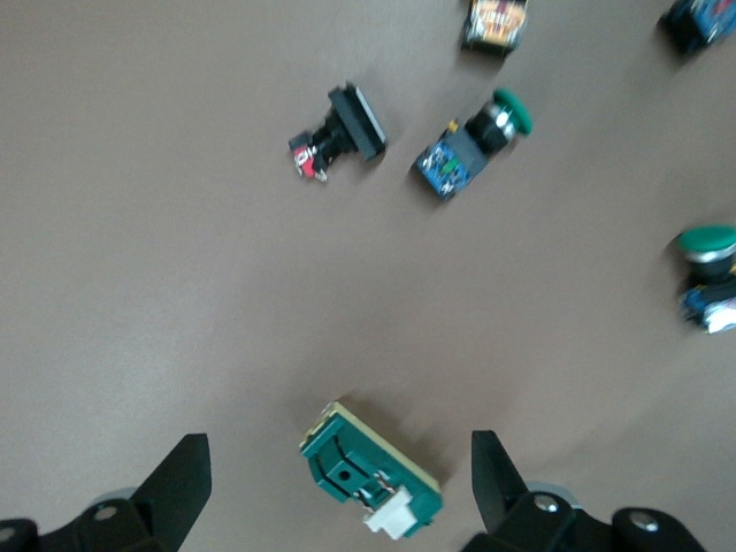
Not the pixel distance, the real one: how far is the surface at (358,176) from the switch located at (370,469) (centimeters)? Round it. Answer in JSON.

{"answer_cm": 22}

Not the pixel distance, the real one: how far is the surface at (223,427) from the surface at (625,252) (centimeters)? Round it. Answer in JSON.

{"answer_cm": 35}

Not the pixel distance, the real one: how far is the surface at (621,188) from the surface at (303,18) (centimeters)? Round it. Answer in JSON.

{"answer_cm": 26}

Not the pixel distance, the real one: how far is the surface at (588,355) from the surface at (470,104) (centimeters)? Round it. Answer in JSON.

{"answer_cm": 22}

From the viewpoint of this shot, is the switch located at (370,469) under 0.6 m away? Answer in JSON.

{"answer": true}

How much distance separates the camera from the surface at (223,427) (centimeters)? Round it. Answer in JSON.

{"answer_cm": 37}

